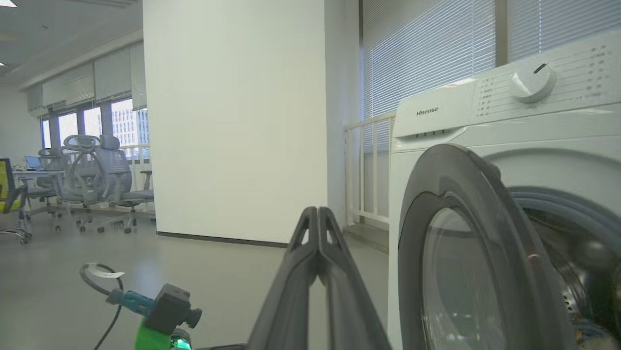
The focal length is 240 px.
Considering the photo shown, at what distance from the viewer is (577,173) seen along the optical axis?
273 millimetres
